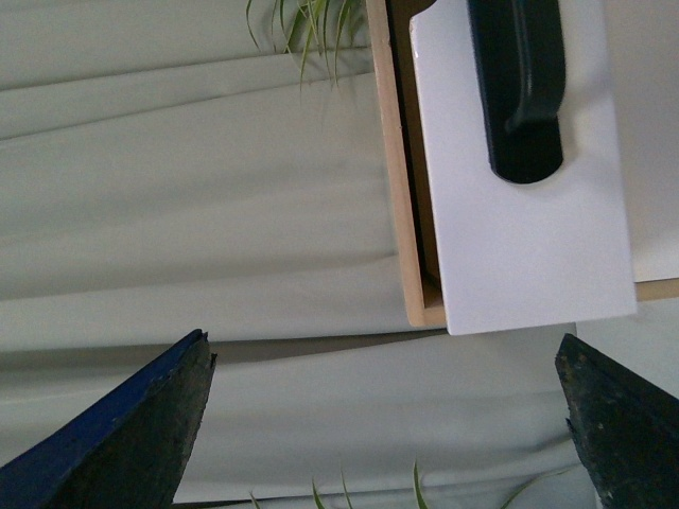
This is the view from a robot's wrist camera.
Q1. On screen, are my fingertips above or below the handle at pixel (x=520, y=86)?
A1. below

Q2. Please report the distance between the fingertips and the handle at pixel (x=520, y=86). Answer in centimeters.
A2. 11.0 cm

